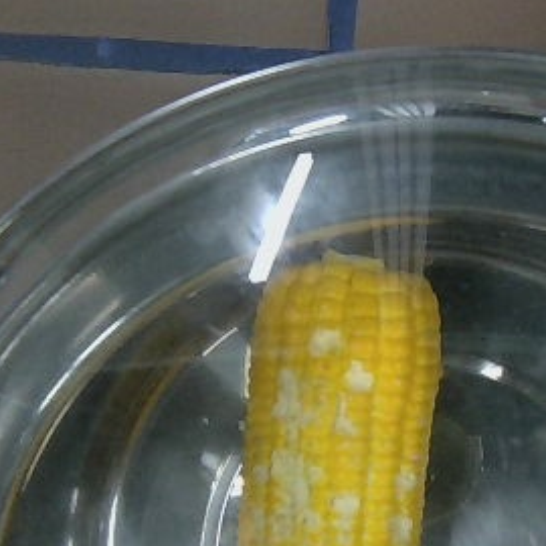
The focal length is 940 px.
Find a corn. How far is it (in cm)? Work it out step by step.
Position in the image: (342, 381)
Opposite edges: (243, 462), (424, 475)
Apparent span = √((424 - 243)² + (475 - 462)²) = 181 px
Physical span ≈ 4.7 cm
Depth = focal length × physical span / apparent span = 940 × 4.7 / 181 = 24.4 cm
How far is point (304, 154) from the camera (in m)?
0.199
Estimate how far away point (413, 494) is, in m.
0.244
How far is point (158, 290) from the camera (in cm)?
20.7
